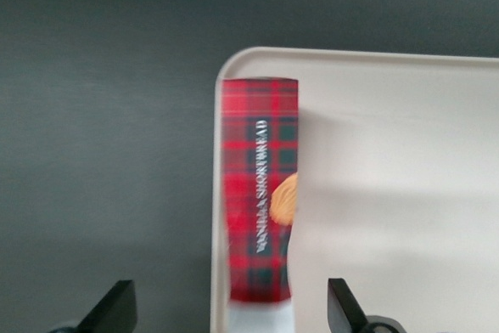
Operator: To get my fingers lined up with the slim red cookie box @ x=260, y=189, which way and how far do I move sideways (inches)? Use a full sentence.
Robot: The sideways correction needed to align the end effector with the slim red cookie box @ x=260, y=189 is 0.6 in to the right.
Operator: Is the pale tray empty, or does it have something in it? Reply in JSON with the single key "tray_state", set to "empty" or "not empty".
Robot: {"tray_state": "not empty"}
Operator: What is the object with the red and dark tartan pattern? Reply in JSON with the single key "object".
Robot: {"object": "box of vanilla shortbread"}
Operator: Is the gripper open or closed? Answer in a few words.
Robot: It is open.
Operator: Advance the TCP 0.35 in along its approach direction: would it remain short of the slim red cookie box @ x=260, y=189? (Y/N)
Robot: Y
